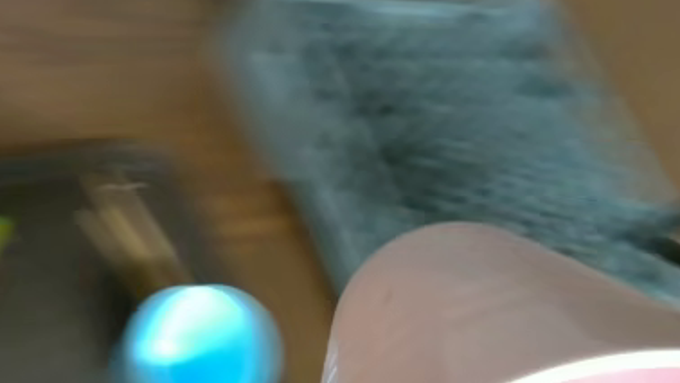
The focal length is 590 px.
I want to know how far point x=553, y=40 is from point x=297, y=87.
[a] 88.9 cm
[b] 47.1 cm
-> b
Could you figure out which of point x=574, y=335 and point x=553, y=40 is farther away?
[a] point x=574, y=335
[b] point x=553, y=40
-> b
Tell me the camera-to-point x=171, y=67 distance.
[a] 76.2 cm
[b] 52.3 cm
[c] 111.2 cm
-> b
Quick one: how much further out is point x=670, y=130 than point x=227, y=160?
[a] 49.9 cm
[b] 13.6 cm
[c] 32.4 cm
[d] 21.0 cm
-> c
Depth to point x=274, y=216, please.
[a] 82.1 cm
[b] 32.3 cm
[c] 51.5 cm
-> c
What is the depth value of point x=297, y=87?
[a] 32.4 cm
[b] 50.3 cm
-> b
